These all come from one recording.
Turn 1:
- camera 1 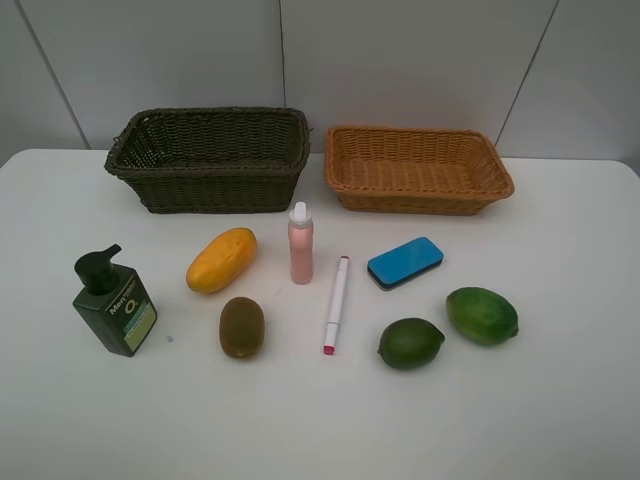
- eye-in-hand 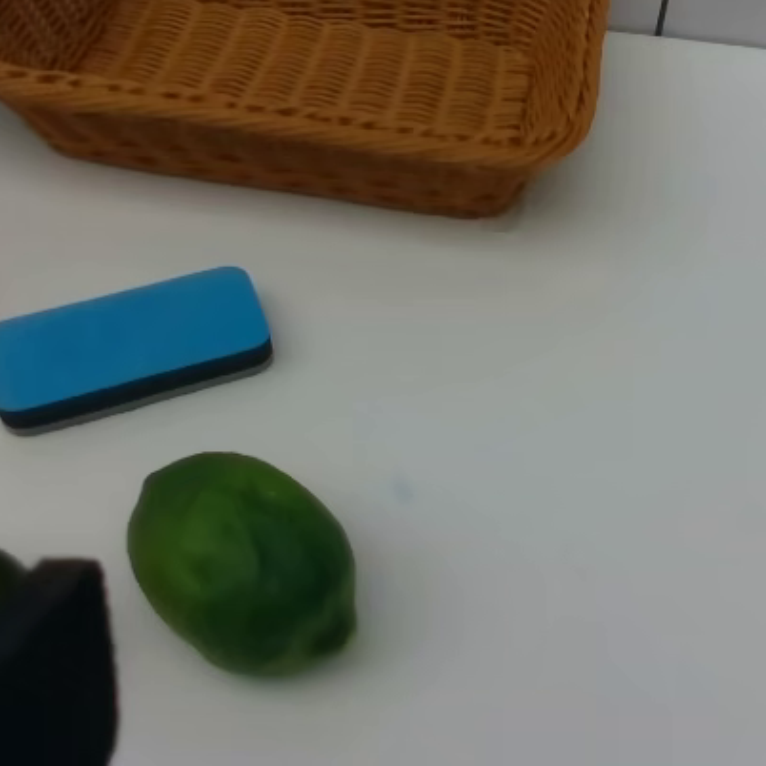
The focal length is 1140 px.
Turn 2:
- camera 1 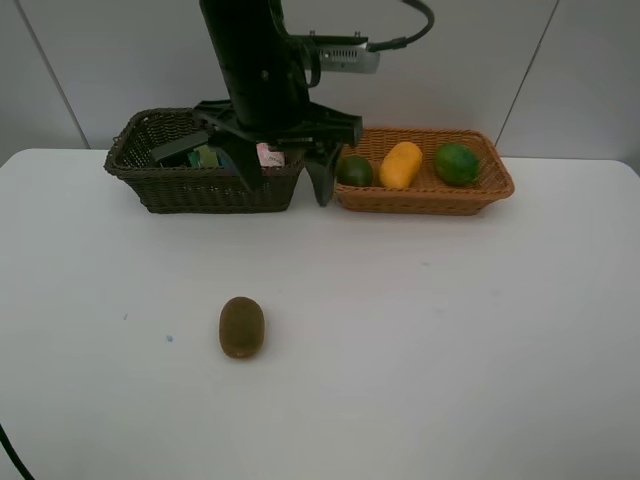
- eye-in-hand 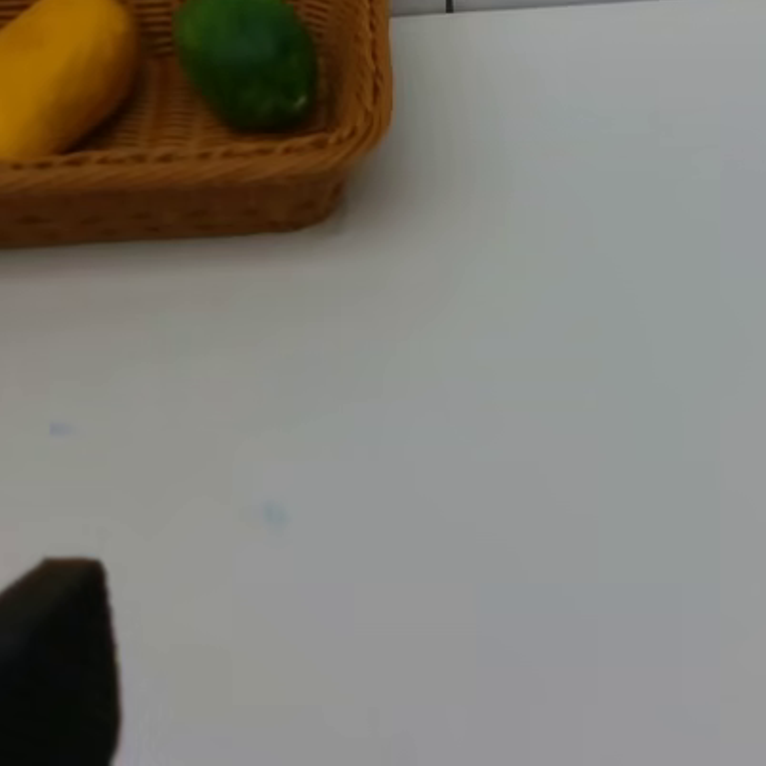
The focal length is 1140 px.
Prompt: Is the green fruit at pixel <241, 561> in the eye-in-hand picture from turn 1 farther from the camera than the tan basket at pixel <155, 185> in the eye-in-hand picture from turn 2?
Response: no

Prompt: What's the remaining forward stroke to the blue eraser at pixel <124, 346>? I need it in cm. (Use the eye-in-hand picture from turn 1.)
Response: 32.3cm

